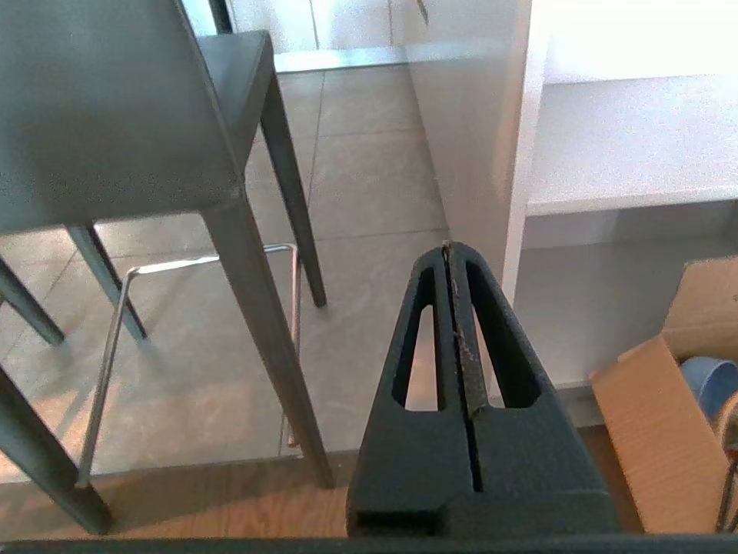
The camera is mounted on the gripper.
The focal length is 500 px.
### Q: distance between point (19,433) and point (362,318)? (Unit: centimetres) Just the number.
57.5

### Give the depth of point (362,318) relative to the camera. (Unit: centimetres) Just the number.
100.7

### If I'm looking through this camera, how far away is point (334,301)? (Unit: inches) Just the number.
41.5

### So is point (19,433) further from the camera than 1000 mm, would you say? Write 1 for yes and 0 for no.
0

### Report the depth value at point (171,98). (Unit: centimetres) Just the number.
38.1

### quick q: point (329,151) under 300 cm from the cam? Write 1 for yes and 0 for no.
1

